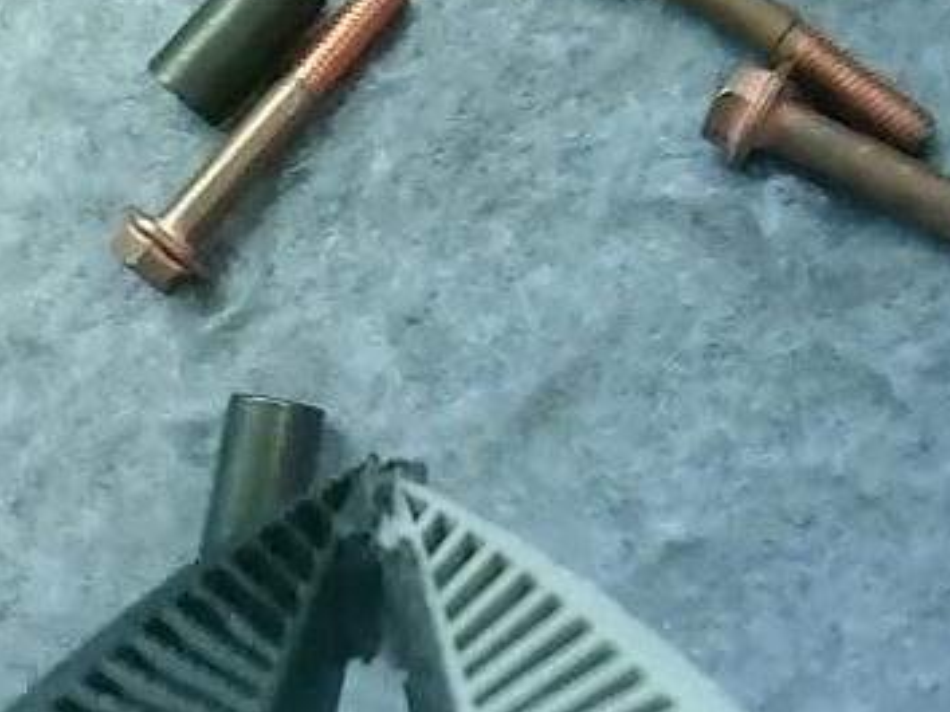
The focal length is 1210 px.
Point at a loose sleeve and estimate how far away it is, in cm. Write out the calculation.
Position in the image: (240, 28)
Edge pixels: (204, 0), (284, 71)
Size in the image = sqrt((284 - 204)**2 + (71 - 0)**2) = 107 px
Real size ~ 2.0 cm
Distance from the camera = focal length * real size / size in the image = 1210 * 2.0 / 107 = 22.6 cm
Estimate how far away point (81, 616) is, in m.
0.230
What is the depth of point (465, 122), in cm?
23.2
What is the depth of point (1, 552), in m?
0.236
